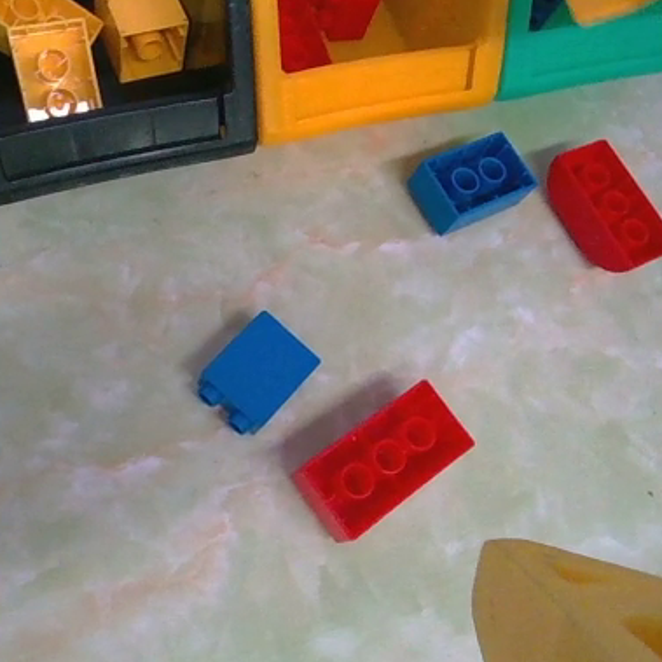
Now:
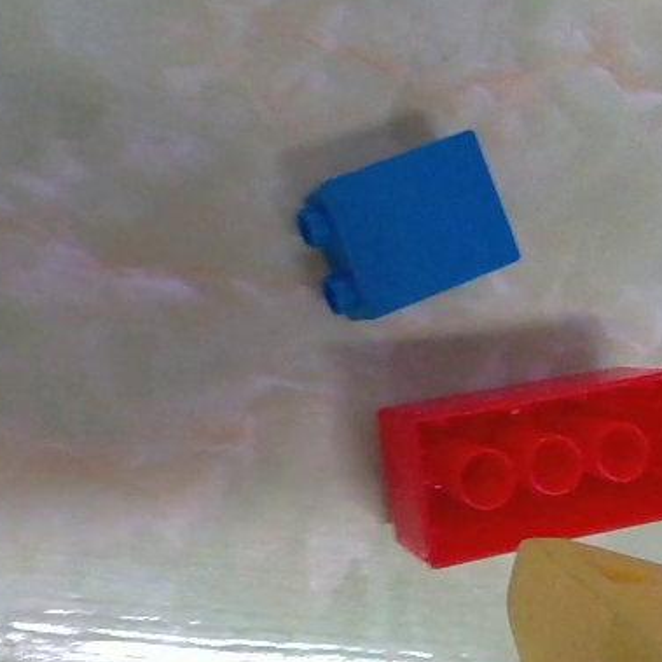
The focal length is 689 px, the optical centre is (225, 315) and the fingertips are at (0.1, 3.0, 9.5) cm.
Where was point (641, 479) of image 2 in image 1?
[436, 443]
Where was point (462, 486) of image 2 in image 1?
[348, 490]
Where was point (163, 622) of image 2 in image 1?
[232, 656]
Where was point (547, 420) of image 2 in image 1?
[375, 435]
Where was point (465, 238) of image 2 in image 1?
[288, 364]
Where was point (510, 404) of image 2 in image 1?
[349, 436]
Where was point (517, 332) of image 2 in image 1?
[347, 398]
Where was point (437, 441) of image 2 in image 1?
[323, 474]
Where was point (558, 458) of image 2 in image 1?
[389, 452]
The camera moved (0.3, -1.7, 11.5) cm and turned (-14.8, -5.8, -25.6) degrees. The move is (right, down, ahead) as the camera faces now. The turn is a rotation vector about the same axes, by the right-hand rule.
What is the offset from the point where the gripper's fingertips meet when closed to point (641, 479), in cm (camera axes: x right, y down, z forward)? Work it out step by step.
Match in image 1: (436, 443)
Lens distortion: small
With the camera's turn undone = (436, 443) rotated by (14.8, 5.8, 25.6) degrees = (467, 364)
Disparity in x = 467 − 641 = -174 px
Pixels from centre = 467 − 225 = 242 px
Depth = (focal length × move right − pixels from centre × move ahead) / disparity = (689 × 0.3 − 242 × 11.5) / (-174) = (206.7 − 2783) / (-174) = -2576.3 / (-174) = 14.8 cm
Right of the camera ≈ 9.1 cm
Down from the camera ≈ 3.6 cm
Offset = (right, down, depth) − fingertips = (9.1, 3.6, 14.8) − (0.1, 3.0, 9.5) = (9.0, 0.6, 5.3) cm
Between the fingers? no
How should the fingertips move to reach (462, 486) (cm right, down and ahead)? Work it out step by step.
Match in image 1: (348, 490)
Lens distortion: small
With the camera's turn undone = (348, 490) rotated by (14.8, 5.8, 25.6) degrees = (365, 365)
Disparity in y = 365 − 486 = -121 px
Pixels from centre = 365 − 315 = 50 px
Depth = (focal length × move down − pixels from centre × move ahead) / disparity = (689 × (-1.7) − 50 × 11.5) / (-121) = (-1171.3 − 575) / (-121) = -1746.3 / (-121) = 14.4 cm
Right of the camera = (x − centre x) × depth / focal length = (462 − 225) × 14.4 / 689 = 5.0 cm
Down from the camera = (y − centre y) × depth / focal length = (486 − 315) × 14.4 / 689 = 3.6 cm
Offset = (right, down, depth) − fingertips = (5.0, 3.6, 14.4) − (0.1, 3.0, 9.5) = (4.9, 0.6, 4.9) cm
Between the fingers? no
